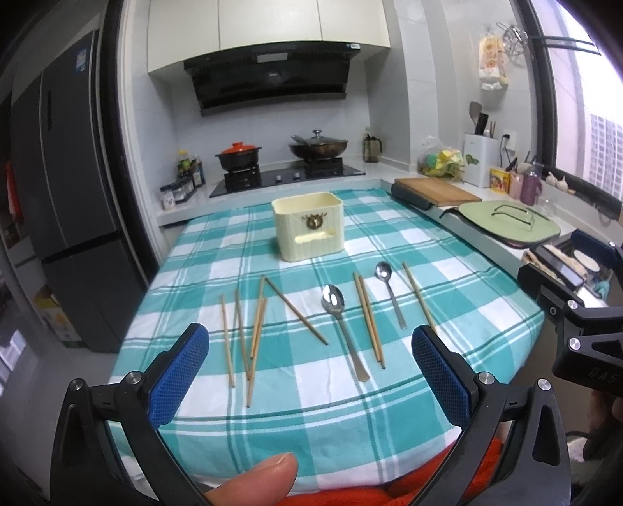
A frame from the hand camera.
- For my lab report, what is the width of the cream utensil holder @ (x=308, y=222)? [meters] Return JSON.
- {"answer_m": 0.158}
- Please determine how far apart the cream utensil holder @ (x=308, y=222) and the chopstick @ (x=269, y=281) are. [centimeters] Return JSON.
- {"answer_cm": 15.6}
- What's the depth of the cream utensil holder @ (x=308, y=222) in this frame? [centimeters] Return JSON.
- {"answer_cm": 53.2}
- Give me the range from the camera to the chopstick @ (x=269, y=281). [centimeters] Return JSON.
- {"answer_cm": 51.0}
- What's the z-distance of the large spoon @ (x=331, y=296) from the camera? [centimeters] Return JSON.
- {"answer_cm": 42.3}
